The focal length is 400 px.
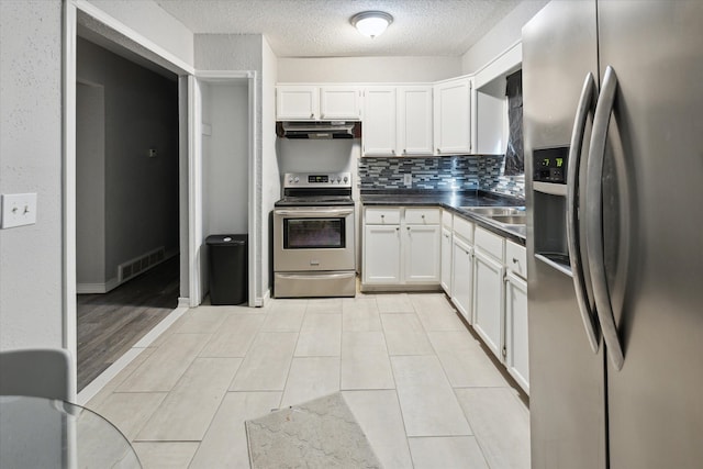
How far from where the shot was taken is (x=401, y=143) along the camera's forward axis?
13.9 ft

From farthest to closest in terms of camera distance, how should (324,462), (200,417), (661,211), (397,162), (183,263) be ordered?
(397,162) > (183,263) > (200,417) > (324,462) > (661,211)

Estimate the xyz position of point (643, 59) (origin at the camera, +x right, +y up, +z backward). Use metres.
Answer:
(0.61, 0.37, -0.84)

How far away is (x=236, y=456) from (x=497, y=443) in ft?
3.75

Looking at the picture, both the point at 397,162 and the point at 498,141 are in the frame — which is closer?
the point at 498,141

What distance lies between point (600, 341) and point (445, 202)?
116 inches

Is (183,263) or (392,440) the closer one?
(392,440)

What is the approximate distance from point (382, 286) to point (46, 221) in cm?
298

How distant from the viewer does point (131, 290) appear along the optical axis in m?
4.23

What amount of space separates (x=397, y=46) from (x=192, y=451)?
388 centimetres

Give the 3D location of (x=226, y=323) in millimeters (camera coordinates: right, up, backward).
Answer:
(-1034, -738, -3320)

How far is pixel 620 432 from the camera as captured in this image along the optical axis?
3.14ft

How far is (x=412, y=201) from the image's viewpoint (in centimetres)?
399

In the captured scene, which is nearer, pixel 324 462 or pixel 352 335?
pixel 324 462

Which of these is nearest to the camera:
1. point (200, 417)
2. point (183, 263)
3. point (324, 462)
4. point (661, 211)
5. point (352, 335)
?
point (661, 211)

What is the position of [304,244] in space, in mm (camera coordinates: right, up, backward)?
(-459, -97, -3941)

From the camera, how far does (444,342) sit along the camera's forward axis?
2.92m

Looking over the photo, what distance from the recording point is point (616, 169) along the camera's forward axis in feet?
3.04

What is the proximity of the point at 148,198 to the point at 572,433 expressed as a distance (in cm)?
529

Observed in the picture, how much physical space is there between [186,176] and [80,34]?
140 cm

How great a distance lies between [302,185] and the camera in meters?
4.56

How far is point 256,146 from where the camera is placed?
3650 mm

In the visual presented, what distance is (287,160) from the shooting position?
4.61 meters
